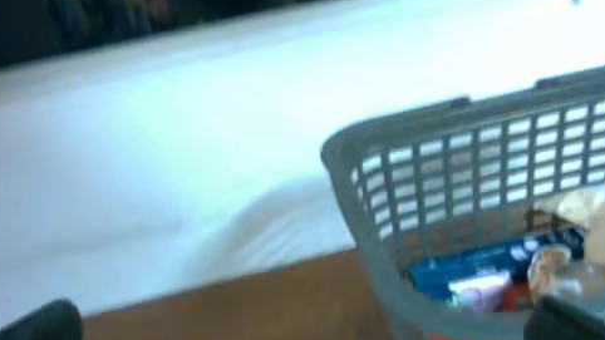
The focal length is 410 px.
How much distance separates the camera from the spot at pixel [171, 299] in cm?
67 cm.
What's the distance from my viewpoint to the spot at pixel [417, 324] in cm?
22 cm.
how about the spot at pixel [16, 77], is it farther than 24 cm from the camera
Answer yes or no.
Yes.
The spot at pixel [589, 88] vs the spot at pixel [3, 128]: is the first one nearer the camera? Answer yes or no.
Yes.
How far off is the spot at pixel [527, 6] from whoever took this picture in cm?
56 cm.
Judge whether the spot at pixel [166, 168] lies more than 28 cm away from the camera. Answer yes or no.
Yes.
